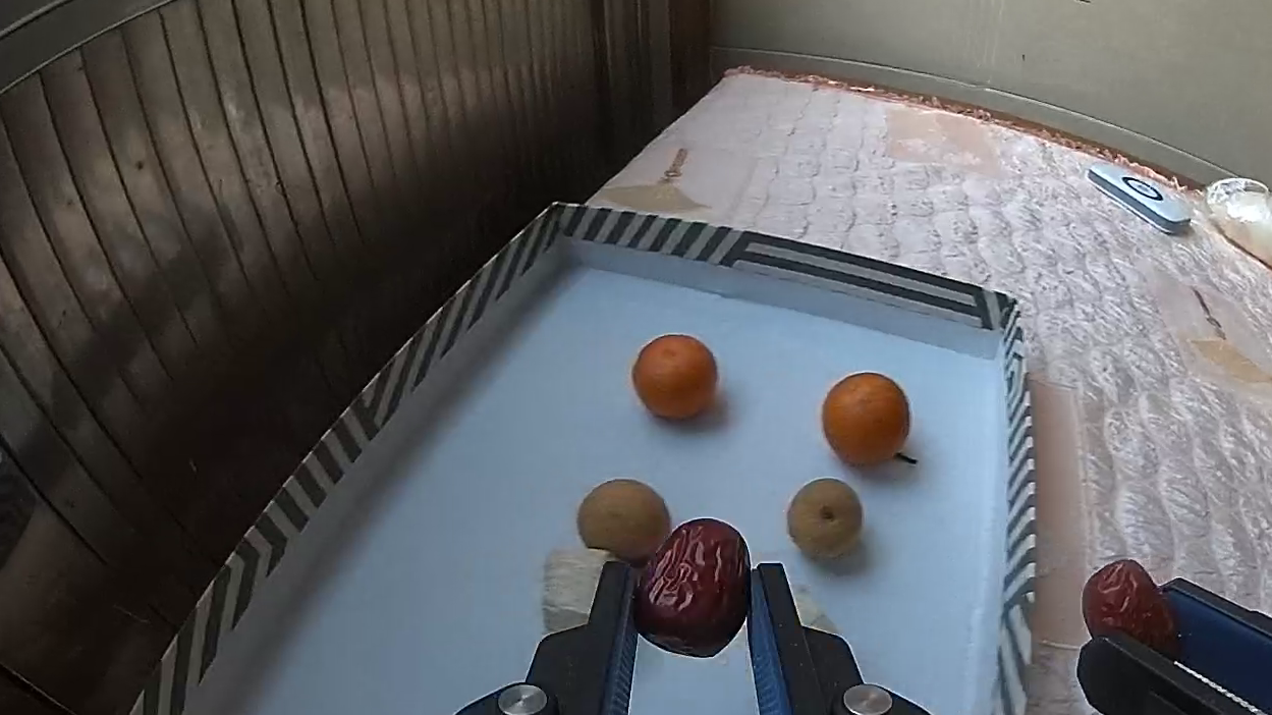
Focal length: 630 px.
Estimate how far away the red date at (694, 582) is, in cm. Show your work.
Actual size ~ 2.6 cm
Edges: (681, 653), (707, 520)
Apparent size = sqrt((707 - 681)**2 + (653 - 520)**2) = 136 px
Depth = focal length * actual size / apparent size = 630 * 2.6 / 136 = 12.0 cm
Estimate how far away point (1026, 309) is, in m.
0.298
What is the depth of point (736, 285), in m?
0.287
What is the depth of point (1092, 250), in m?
0.353
